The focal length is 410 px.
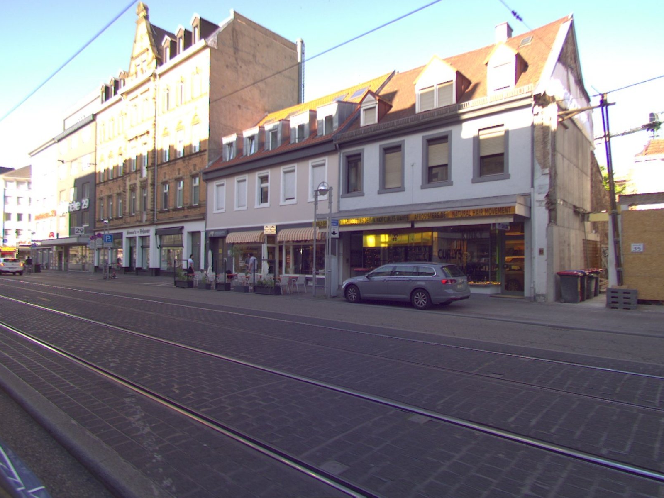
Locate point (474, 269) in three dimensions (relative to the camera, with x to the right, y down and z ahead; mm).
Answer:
(7059, 1000, 20528)

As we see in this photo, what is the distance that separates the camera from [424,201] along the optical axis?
698 inches

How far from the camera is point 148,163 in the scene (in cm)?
3481

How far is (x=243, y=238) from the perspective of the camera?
25371mm

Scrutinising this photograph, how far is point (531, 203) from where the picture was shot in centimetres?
1478

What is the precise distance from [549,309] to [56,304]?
15518mm

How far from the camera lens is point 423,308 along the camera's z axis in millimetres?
13030

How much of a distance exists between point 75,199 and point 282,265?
33131mm

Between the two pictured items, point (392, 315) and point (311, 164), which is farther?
point (311, 164)

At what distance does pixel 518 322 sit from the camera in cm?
1092

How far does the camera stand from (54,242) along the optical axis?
153ft

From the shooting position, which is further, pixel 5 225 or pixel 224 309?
pixel 5 225

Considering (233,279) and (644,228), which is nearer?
(644,228)

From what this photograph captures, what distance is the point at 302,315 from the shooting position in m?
11.5

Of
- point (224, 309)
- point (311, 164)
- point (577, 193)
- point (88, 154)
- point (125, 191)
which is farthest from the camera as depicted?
point (88, 154)

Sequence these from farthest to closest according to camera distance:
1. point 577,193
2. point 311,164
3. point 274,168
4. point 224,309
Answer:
point 274,168, point 311,164, point 577,193, point 224,309

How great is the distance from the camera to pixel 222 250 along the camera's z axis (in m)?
28.3

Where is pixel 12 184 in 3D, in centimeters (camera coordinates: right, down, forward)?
(-6155, -1202, 7964)

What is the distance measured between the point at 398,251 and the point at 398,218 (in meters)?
2.71

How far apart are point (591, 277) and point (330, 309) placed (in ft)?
33.1

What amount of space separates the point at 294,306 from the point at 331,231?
12.3 feet

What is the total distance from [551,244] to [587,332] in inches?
222

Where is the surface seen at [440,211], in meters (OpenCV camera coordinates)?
(4.04, -1.38, 15.41)
